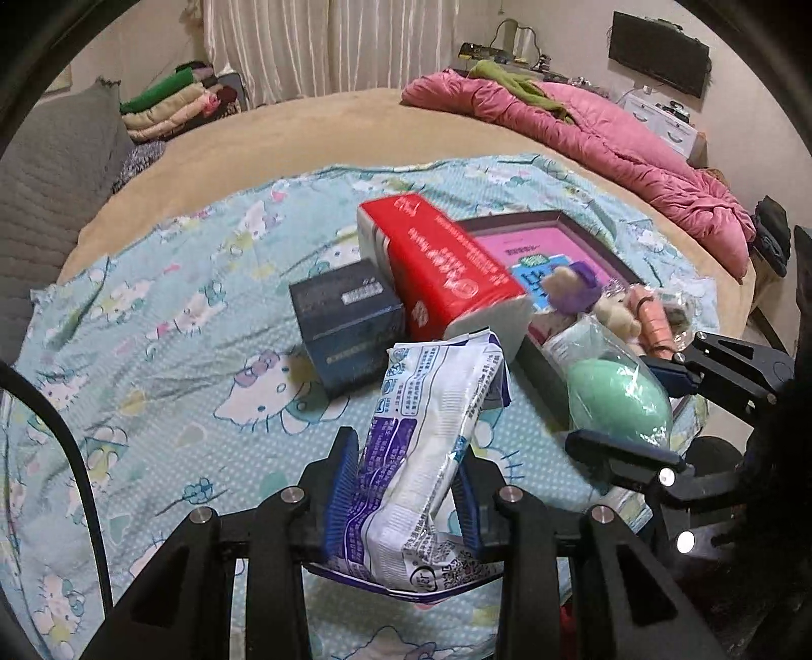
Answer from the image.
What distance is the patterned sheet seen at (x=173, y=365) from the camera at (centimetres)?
The depth is 25.0 cm.
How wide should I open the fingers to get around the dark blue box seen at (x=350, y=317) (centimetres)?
That'd be about 7.3 cm.
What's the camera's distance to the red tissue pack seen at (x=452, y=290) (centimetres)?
Close to 19.4 cm.
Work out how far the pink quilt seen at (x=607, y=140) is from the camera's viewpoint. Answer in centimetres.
That's 60.5 cm.
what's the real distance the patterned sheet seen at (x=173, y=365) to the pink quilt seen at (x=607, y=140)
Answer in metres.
My estimate is 1.111 m.
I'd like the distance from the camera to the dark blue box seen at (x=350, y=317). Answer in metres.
Around 0.211 m.
